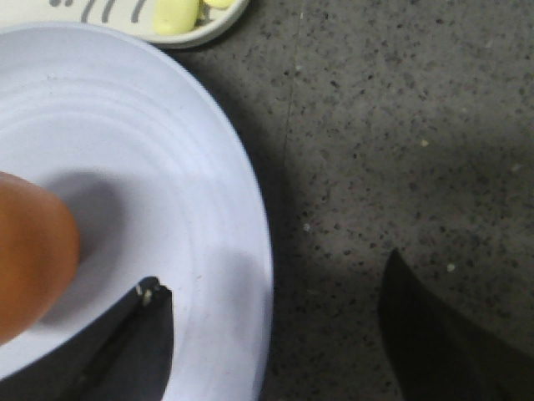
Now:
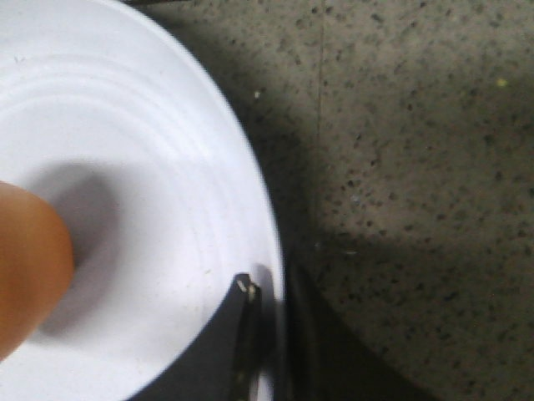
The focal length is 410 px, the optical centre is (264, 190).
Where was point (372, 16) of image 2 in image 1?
[331, 82]
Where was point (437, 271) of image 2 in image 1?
[367, 289]
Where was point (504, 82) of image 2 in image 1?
[426, 142]
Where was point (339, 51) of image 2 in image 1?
[303, 107]
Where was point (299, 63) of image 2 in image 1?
[270, 113]
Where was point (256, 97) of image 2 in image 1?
hidden
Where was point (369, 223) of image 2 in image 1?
[316, 247]
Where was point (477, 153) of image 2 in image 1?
[403, 196]
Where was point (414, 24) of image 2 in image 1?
[363, 92]
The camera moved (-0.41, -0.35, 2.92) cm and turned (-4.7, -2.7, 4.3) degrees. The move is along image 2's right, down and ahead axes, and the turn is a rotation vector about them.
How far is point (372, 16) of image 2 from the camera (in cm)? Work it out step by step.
Same point in image 1: (331, 82)
Lens distortion: small
Corrected for the turn = (331, 82) rotated by (4.7, 2.7, -4.3) degrees = (343, 38)
Parallax in x = 343 − 372 = -29 px
Pixels from centre = 343 − 264 = 79 px
Depth = (focal length × move right − pixels from centre × move ahead) ÷ parallax = (410 × (-0.41) − 79 × 2.92) ÷ (-29) = (-168.1 − 230.68) ÷ (-29) = -398.78 ÷ (-29) = 13.8 cm
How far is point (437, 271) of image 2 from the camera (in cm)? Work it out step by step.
Same point in image 1: (367, 289)
Lens distortion: small
Corrected for the turn = (367, 289) rotated by (4.7, 2.7, -4.3) degrees = (392, 246)
Parallax in x = 392 − 437 = -45 px
Pixels from centre = 392 − 264 = 128 px
Depth = (focal length × move right − pixels from centre × move ahead) ÷ parallax = (410 × (-0.41) − 128 × 2.92) ÷ (-45) = (-168.1 − 373.76) ÷ (-45) = -541.86 ÷ (-45) = 12.0 cm
